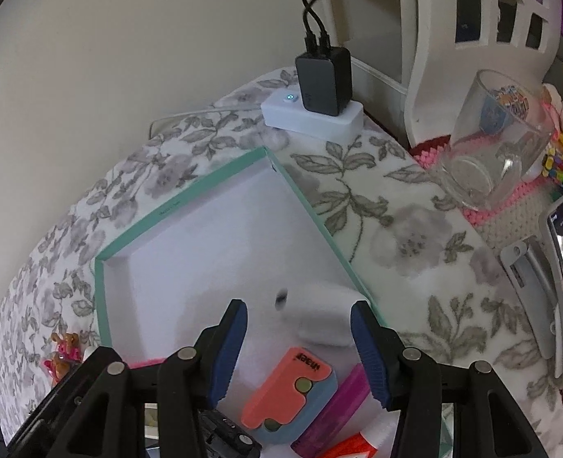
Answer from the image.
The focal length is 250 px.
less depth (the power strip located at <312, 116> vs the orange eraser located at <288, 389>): The orange eraser
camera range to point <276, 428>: 0.127 m
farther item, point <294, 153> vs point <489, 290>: Point <294, 153>
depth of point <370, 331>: 0.089 m
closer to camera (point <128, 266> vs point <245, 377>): Point <245, 377>
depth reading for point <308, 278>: 0.193 m
